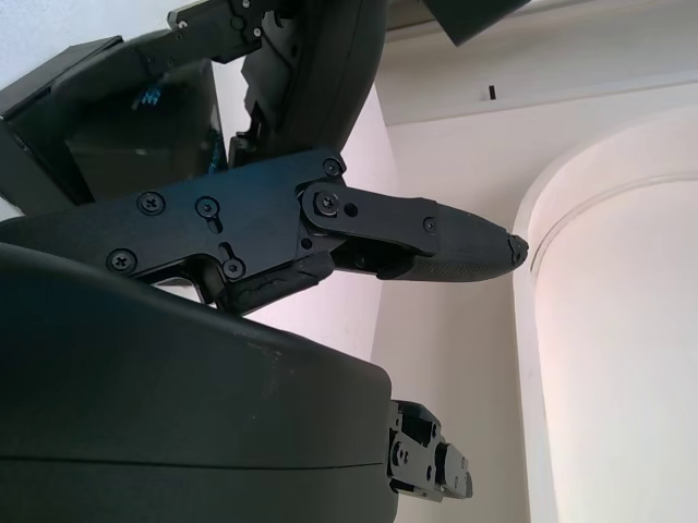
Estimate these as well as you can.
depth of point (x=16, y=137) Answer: 17.0 cm
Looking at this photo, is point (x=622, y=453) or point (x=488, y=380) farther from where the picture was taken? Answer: point (x=488, y=380)
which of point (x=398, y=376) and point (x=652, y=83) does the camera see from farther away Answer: point (x=652, y=83)
